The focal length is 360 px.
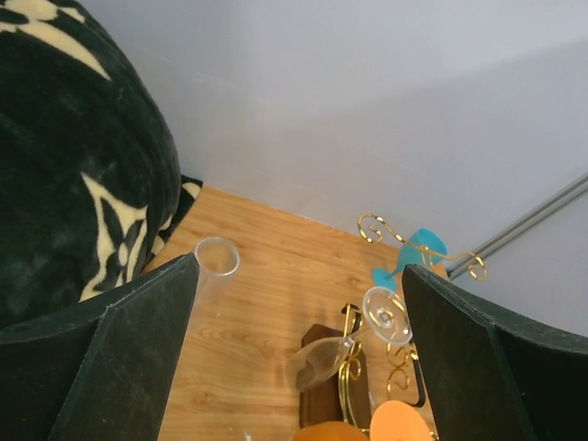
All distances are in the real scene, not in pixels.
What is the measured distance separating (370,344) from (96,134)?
61.7 cm

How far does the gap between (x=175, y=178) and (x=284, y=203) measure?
352mm

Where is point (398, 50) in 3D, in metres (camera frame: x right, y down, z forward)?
(0.162, -0.285, 0.587)

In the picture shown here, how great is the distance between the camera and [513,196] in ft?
2.875

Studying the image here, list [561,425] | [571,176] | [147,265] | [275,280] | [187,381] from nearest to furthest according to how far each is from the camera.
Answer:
[561,425] < [187,381] < [147,265] < [275,280] < [571,176]

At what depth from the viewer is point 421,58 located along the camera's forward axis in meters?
0.598

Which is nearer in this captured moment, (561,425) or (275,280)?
(561,425)

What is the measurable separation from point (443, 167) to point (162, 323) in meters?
0.780

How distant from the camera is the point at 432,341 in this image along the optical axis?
11.5 centimetres

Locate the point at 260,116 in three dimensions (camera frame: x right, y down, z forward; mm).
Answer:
(-72, -198, 660)

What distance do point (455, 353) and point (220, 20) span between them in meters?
0.573

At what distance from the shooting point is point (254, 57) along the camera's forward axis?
57.7cm

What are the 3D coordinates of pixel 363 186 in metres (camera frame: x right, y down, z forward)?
(0.145, -0.084, 0.818)

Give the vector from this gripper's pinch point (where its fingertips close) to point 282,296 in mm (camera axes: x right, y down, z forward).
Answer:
(-33, 123, 550)

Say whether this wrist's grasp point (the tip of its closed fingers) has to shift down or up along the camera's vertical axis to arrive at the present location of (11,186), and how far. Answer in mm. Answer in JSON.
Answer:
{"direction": "up", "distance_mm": 47}

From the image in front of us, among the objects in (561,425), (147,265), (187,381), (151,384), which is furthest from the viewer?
(147,265)

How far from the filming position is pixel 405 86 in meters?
0.635

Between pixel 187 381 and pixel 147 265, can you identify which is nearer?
pixel 187 381

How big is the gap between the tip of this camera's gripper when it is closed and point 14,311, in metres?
0.239

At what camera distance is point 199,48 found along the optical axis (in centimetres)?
56.0

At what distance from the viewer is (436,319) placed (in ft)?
0.367

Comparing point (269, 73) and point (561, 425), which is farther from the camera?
point (269, 73)

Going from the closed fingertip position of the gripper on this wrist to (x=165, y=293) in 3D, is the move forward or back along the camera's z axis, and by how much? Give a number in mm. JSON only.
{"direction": "back", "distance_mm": 34}

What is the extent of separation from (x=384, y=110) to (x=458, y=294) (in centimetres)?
62.0

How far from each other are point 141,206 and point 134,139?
0.250 ft

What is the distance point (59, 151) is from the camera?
31.2cm

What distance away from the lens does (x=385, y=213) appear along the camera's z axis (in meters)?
0.892
